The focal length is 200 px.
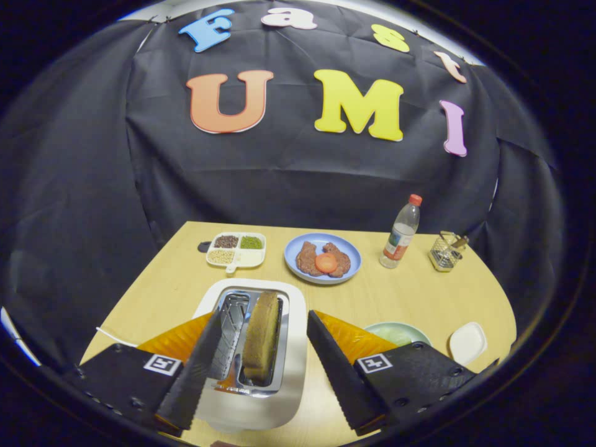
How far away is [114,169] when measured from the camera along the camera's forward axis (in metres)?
0.46

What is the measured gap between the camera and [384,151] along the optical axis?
692 millimetres

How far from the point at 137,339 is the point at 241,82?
91.8 centimetres

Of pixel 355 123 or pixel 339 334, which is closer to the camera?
pixel 339 334

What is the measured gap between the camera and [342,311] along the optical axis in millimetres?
377

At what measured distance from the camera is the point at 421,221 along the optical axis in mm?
837

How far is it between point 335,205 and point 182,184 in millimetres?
608

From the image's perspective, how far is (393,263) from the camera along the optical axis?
20.17 inches

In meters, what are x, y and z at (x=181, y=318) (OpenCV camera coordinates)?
(-0.220, 0.216, 0.300)

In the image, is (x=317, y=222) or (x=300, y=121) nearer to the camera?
(x=300, y=121)

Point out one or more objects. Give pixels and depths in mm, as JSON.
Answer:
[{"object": "green plate", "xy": [397, 334], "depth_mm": 292}, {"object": "toaster", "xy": [293, 347], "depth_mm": 147}, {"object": "blue plate", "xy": [322, 257], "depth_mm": 512}, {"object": "divided tray", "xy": [236, 249], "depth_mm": 513}, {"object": "bottle", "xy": [401, 231], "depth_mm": 468}]

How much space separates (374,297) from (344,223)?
457mm

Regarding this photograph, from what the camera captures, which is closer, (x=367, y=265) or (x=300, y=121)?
(x=367, y=265)

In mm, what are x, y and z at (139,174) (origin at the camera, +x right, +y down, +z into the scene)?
(-610, -233, 581)

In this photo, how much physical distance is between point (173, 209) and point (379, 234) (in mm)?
818

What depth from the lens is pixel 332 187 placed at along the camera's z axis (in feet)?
2.48

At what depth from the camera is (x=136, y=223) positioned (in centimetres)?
60.9

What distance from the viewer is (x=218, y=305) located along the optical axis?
18.4 cm
